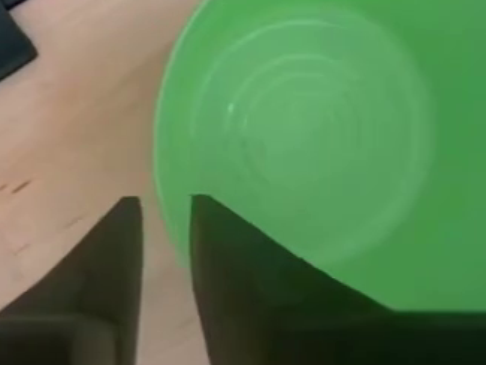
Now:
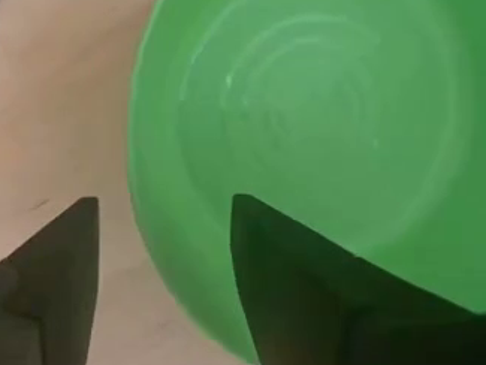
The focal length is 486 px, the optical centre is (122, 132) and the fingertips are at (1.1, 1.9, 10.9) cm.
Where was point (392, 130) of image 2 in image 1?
[369, 147]
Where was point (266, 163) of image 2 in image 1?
[265, 179]
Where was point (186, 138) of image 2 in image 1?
[197, 158]
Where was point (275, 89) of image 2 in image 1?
[271, 115]
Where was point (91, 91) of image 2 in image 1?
[116, 125]
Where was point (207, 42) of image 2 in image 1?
[212, 77]
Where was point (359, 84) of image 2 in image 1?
[341, 110]
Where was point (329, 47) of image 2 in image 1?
[311, 81]
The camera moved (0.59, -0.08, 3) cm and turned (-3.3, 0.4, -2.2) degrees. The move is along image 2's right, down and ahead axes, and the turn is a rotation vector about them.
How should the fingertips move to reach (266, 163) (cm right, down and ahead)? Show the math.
In image 1: (265, 179)
Lens distortion: small
With the camera's turn undone = (265, 179) rotated by (3.3, -0.4, 2.2) degrees = (259, 156)
Parallax in x = 259 - 266 = -7 px, too small to triangulate
Estimated depth ≈ 14.0 cm
Right of the camera = (x - centre x) × depth / focal length = (266 - 122) × 14.0 / 486 = 4.1 cm
Down from the camera = (y - centre y) × depth / focal length = (163 - 132) × 14.0 / 486 = 0.9 cm
From the fingertips = (right, down, depth) - fingertips = (4.1, 0.9, 14.0) - (1.1, 1.9, 10.9) = (3.0, -1.0, 3.1) cm
Would the fingertips close on that exact spot? no
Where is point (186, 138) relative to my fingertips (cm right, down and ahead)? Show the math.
In image 1: (197, 158)
Lens distortion: small
With the camera's turn undone = (197, 158) rotated by (3.3, -0.4, 2.2) degrees = (193, 133)
Parallax in x = 193 - 186 = 7 px, too small to triangulate
Estimated depth ≈ 13.7 cm
Right of the camera = (x - centre x) × depth / focal length = (186 - 122) × 13.7 / 486 = 1.8 cm
Down from the camera = (y - centre y) × depth / focal length = (138 - 132) × 13.7 / 486 = 0.2 cm
From the fingertips = (right, down, depth) - fingertips = (1.8, 0.2, 13.7) - (1.1, 1.9, 10.9) = (0.7, -1.7, 2.8) cm
Would the fingertips close on that exact spot? no
